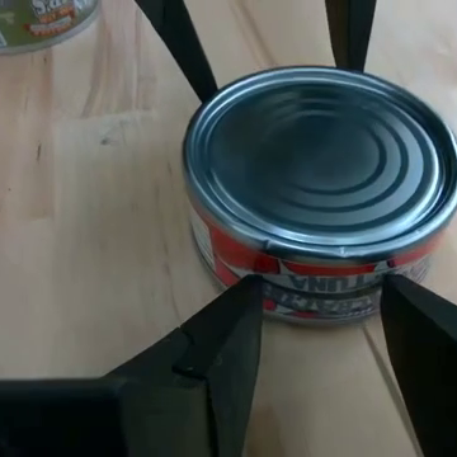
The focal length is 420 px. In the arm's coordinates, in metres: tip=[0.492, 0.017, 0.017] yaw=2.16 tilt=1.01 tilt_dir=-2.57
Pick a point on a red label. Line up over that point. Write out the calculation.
Red label: pixel (325, 286)
Spot straight below the gripper: (330, 295)
Error right in the picture: about -0.001 m
Error up in the picture: about 0.000 m
Picture right, in the arm's axes = (cos(yaw), sin(yaw)) = (cos(2.16), sin(2.16)) = (-0.556, 0.831)
Picture up, in the arm's axes = (-sin(yaw), cos(yaw)) = (-0.831, -0.556)
Move = error right * picture right + error up * picture up = -0.001 * (-0.556, 0.831) + 0.000 * (-0.831, -0.556) = (0.001, -0.001) m
Target = tip + move = (0.492, 0.017) + (0.001, -0.001) = (0.493, 0.016) m
Length of the move = sqrt(0.001^2 + (-0.001)^2) = 0.001 m
Already lined up (within 0.02 m)? 0.001 < 0.02, so yes
